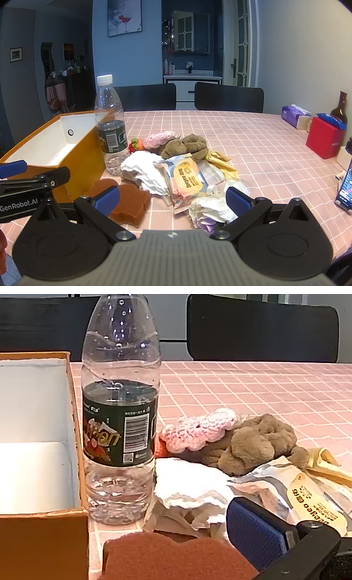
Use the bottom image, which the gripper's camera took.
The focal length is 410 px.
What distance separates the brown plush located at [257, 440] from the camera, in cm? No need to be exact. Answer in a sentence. Relative to the camera, the brown plush located at [257, 440] sits at a depth of 40 centimetres.
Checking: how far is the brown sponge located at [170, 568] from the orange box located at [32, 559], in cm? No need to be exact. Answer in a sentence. The real-world distance between the brown sponge located at [170, 568] and the orange box located at [32, 559] is approximately 11 centimetres.
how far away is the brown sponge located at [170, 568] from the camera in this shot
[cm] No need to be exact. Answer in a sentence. From where the picture was taken, the brown sponge located at [170, 568] is about 27 centimetres away.
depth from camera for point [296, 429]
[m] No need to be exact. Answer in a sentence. In this image, the depth of point [296, 429] is roughly 0.58 metres.
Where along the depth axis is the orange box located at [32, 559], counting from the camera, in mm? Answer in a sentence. The z-distance from the camera to the orange box located at [32, 559] is 186 millimetres.
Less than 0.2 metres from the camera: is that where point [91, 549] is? No.
